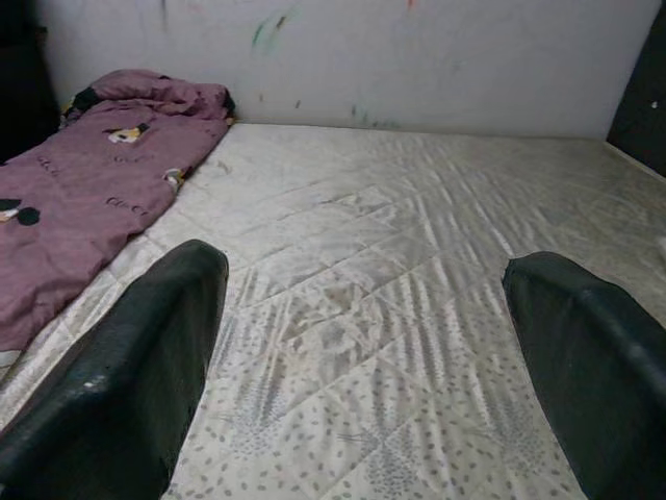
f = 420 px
- delta depth the surface at x=612, y=239 vs the surface at x=17, y=291? Give it in inches.
- About 10.7 in.
- delta depth the surface at x=458, y=414 vs the surface at x=624, y=322? Give it in inches.
- About 17.0 in.
- delta depth the surface at x=152, y=117 vs the surface at x=287, y=416? Give it in inches.
- About 30.0 in.
- For this image, determine the depth of the surface at x=613, y=173. Give it in inches.
- About 45.9 in.
- What is the direct line distance between the surface at x=624, y=322 and the surface at x=17, y=291? Give it in inches.
- About 28.8 in.
